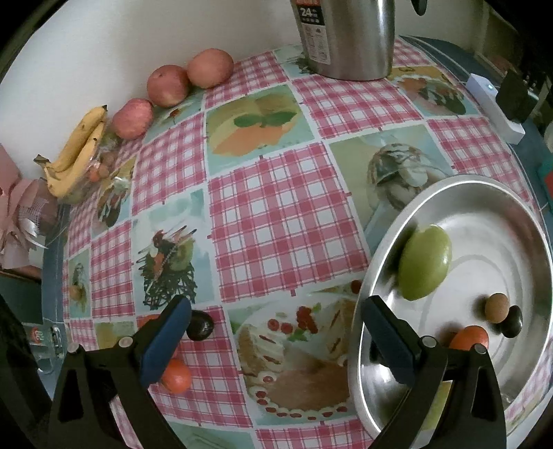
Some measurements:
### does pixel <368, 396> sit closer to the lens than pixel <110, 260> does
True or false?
true

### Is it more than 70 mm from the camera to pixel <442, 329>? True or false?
true

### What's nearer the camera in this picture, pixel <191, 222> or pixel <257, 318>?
pixel <257, 318>

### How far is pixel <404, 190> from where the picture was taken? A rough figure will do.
154 mm

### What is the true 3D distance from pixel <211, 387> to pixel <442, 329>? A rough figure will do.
207 mm

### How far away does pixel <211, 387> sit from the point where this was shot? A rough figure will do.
154 mm

